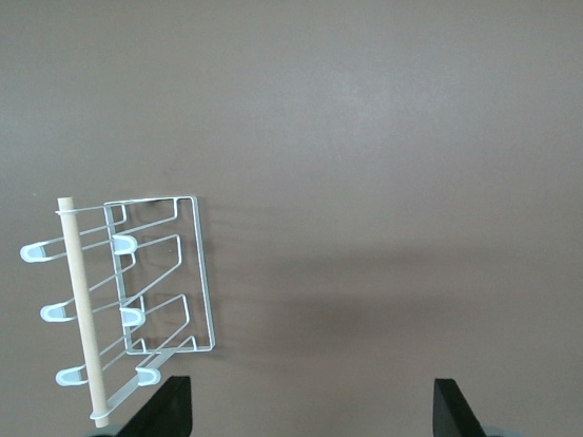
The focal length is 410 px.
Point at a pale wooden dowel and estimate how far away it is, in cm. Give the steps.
Pixel: (83, 309)
Opposite edges: (64, 198), (102, 427)
Span in the image = √((102 - 64)² + (427 - 198)²) = 232 px
Actual span ≈ 25.2 cm
Distance = focal length × actual span / span in the image = 410 × 25.2 / 232 = 44.5 cm
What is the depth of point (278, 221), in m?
0.57
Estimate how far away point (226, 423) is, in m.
0.62
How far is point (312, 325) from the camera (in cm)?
58.9
